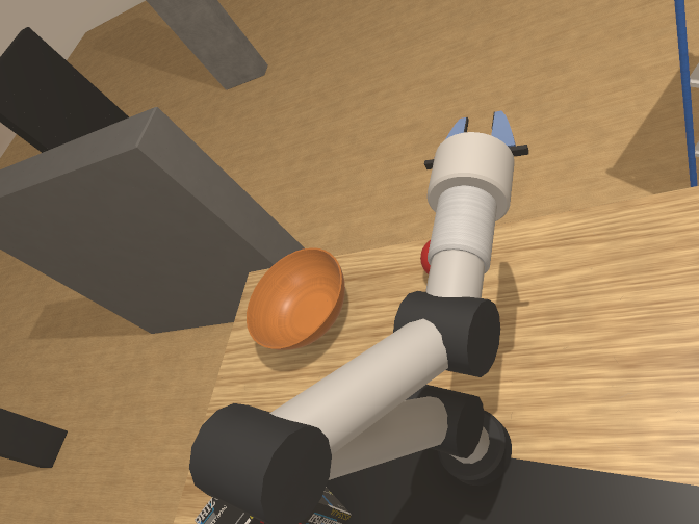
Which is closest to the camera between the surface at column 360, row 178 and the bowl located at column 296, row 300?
the bowl located at column 296, row 300
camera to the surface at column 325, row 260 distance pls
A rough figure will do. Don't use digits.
ninety-three centimetres
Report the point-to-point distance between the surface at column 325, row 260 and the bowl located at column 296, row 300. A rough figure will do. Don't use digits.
nine centimetres
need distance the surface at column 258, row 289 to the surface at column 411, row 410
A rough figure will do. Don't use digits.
fifty centimetres
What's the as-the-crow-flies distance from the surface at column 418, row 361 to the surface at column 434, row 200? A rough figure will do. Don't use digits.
nineteen centimetres
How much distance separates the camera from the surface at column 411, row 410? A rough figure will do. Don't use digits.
fifty centimetres
